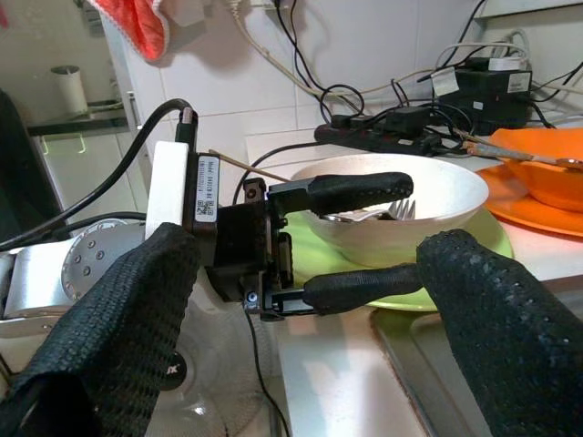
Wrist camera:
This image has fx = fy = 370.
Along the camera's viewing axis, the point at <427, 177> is 34.0 cm out.
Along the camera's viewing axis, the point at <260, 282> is 19.2 cm out.
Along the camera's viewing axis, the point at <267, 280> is 20.2 cm out.
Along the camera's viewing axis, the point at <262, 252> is 18.6 cm out.
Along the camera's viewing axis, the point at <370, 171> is 36.7 cm out.
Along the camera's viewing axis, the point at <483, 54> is 72.5 cm out.
